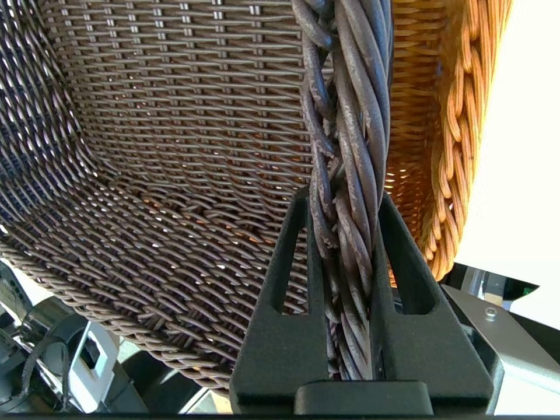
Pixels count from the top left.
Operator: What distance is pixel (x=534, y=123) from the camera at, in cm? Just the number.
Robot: 23
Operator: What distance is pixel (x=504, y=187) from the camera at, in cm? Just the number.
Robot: 25
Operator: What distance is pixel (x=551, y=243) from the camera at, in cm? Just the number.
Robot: 25
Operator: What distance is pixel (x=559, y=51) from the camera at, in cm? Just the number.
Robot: 21
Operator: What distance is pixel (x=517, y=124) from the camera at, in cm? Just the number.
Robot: 24
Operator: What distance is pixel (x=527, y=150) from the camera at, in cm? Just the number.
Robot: 24
